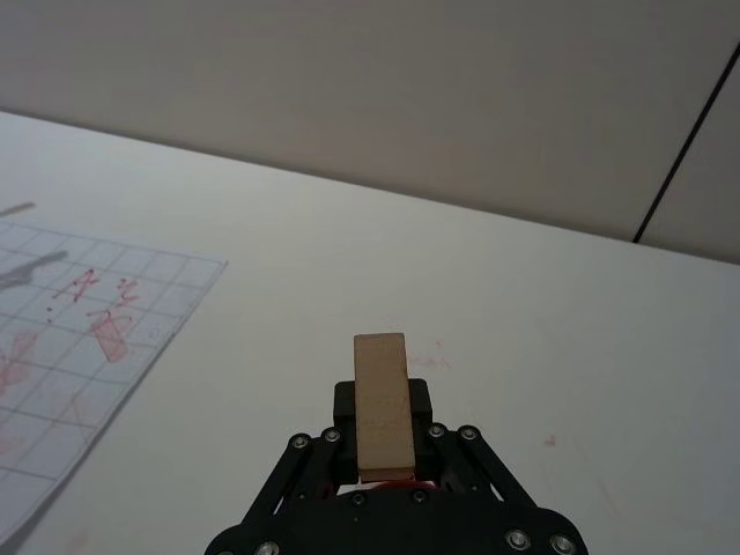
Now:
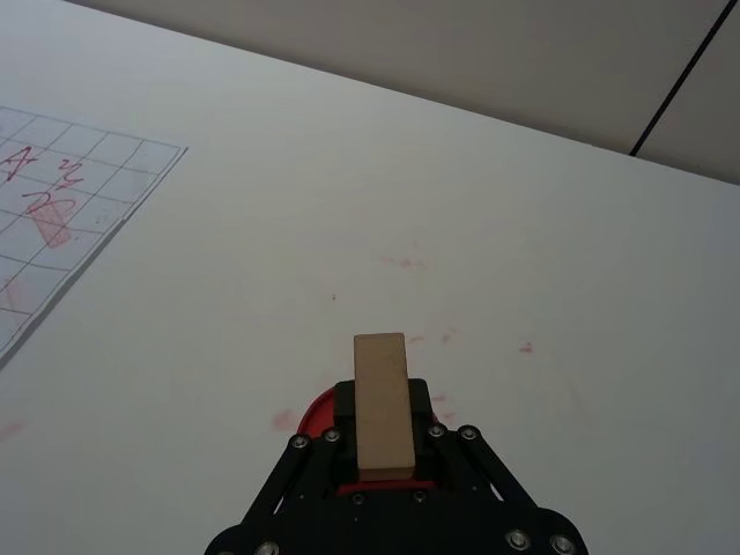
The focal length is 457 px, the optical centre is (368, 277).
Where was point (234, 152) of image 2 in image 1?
[268, 263]
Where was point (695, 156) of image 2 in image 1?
[695, 240]
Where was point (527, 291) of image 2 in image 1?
[546, 383]
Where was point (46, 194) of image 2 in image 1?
[107, 313]
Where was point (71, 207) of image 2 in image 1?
[128, 323]
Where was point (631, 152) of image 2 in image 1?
[634, 239]
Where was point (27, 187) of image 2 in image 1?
[90, 307]
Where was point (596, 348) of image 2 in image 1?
[617, 438]
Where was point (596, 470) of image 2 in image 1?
out of view
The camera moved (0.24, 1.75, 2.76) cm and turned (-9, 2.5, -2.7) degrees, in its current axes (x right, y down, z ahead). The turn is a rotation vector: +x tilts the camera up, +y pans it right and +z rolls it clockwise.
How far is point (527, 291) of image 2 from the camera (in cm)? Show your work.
In image 1: (546, 383)
Lens distortion: small
Corrected for the turn = (546, 383) rotated by (9, -2.5, 2.7) degrees = (516, 316)
Disparity in y = 316 - 291 = 25 px
Pixels from centre = 316 - 277 = 39 px
Depth = (focal length * move down - pixels from centre * move ahead) / disparity = (457 * 1.75 - 39 * 2.76) / 25 = (799.75 - 107.64) / 25 = 692.11 / 25 = 27.7 cm
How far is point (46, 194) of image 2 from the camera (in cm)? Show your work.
In image 1: (107, 313)
Lens distortion: small
Corrected for the turn = (107, 313) rotated by (9, -2.5, 2.7) degrees = (80, 228)
Disparity in x = 80 - 46 = 34 px
Pixels from centre = 80 - 368 = -288 px
Depth = (focal length * move right - pixels from centre * move ahead) / disparity = (457 * 0.24 - (-288) * 2.76) / 34 = (109.68 - (-794.88)) / 34 = 904.56 / 34 = 26.6 cm
